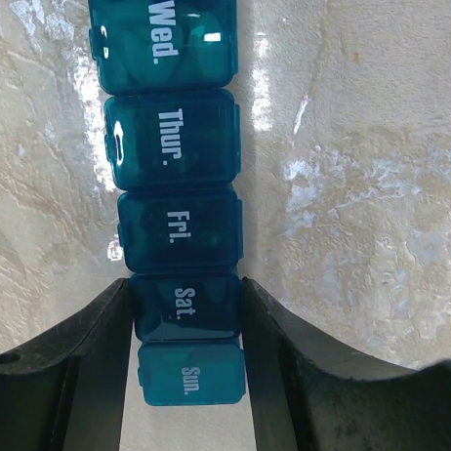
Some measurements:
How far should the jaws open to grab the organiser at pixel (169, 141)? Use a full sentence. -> Side to side, the width of the organiser at pixel (169, 141) is about 1.1 inches.
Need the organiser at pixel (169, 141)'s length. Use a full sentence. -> The true length of the organiser at pixel (169, 141), not its pixel size, is 1.6 inches.
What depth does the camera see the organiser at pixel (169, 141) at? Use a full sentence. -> The organiser at pixel (169, 141) has a depth from the camera of 4.7 inches.
